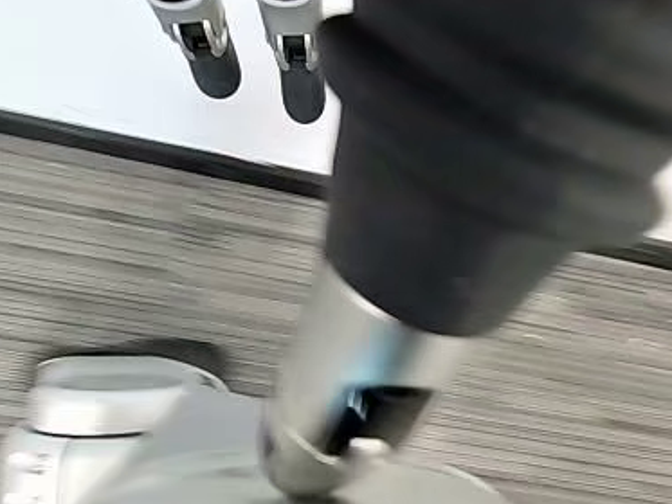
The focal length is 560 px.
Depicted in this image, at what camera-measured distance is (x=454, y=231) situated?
6.5 centimetres

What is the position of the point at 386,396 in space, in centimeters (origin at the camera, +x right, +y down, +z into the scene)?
(0.8, 2.2, 8.5)

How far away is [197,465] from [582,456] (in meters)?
0.539

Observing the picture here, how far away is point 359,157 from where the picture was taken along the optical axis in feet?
0.217

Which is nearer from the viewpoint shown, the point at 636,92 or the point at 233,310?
the point at 636,92

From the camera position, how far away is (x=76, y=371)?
51.4 centimetres

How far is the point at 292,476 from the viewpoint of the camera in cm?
9.0

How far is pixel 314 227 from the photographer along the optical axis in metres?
0.575

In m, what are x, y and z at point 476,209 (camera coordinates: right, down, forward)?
(0.016, -0.005, 0.062)

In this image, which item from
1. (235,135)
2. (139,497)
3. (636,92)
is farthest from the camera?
(235,135)

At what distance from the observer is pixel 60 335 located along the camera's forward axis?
0.537 m

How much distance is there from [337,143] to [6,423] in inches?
22.26

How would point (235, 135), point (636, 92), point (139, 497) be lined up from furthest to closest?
point (235, 135) → point (139, 497) → point (636, 92)

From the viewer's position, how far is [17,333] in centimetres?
53.5

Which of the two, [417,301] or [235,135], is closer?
[417,301]

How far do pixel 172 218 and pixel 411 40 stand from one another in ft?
1.762

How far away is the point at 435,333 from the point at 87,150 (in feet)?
1.888

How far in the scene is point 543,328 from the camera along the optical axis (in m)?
0.586

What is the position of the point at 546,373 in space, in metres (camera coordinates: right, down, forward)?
(0.217, 0.125, 0.578)

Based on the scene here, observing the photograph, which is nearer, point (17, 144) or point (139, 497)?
point (139, 497)

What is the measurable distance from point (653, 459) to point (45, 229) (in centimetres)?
65.1

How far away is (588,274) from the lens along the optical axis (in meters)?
0.601

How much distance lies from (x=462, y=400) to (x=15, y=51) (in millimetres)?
519
